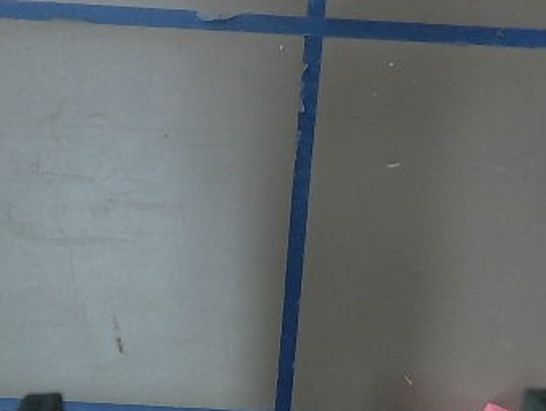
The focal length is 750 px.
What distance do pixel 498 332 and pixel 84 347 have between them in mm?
251

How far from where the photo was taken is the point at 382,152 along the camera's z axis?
1.412ft

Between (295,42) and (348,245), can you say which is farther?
(348,245)

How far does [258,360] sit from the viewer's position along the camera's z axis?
45.9cm

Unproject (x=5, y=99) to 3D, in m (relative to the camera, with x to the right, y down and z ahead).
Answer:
(-0.149, -0.059, 0.416)

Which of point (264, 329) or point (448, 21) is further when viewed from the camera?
point (264, 329)

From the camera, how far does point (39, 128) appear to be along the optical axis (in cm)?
42.0

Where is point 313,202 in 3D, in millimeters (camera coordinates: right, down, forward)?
(23, -2, 436)

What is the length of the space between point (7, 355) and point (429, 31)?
0.312m

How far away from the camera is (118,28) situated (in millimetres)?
409

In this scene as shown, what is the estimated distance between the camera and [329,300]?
1.480ft

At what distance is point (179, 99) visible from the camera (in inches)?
16.50

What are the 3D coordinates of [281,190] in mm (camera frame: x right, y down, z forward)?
(4, -8, 434)

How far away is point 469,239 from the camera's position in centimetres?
44.5

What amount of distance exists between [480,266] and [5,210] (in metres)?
0.280

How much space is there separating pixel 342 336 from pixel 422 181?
10.5cm

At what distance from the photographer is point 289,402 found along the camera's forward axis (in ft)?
1.530

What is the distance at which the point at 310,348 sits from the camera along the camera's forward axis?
18.04 inches

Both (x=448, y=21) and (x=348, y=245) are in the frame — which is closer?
(x=448, y=21)

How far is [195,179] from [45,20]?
11.9 centimetres
